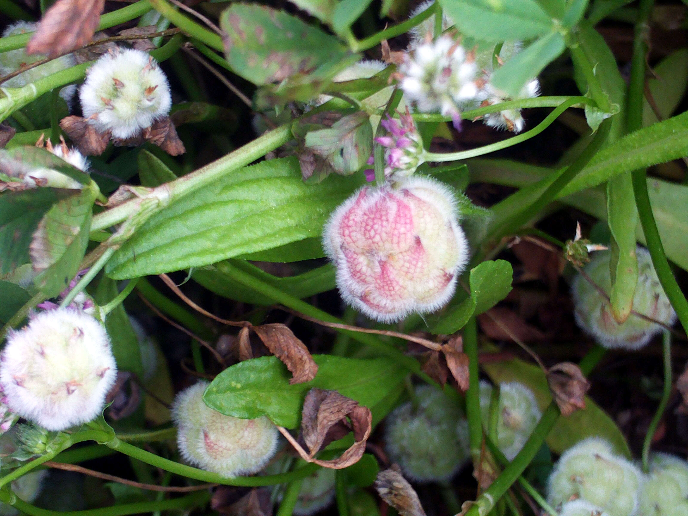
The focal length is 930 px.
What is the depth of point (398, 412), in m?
0.112
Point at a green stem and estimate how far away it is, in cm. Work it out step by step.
Location: (208, 475)
Endpoints: (105, 444), (312, 473)
Span in the image = √((312 - 105)² + (473 - 444)²) = 209 px
Real span ≈ 2.0 cm
Depth = focal length × real span / span in the image = 930 × 2.0 / 209 = 8.9 cm
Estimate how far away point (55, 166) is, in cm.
7.9
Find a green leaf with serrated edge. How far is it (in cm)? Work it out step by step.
Location: (232, 219)
Endpoints: (109, 263), (363, 176)
Span in the image = √((363 - 109)² + (263 - 176)²) = 268 px
Real span ≈ 2.5 cm
Depth = focal length × real span / span in the image = 930 × 2.5 / 268 = 8.7 cm
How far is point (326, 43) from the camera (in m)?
0.077
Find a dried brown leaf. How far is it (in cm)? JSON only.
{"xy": [288, 351], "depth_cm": 9.4}
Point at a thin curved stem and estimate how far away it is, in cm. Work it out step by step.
Location: (662, 401)
Endpoints: (645, 471), (670, 334)
Span in the image = √((670 - 645)² + (471 - 334)²) = 139 px
Real span ≈ 1.6 cm
Depth = focal length × real span / span in the image = 930 × 1.6 / 139 = 10.7 cm
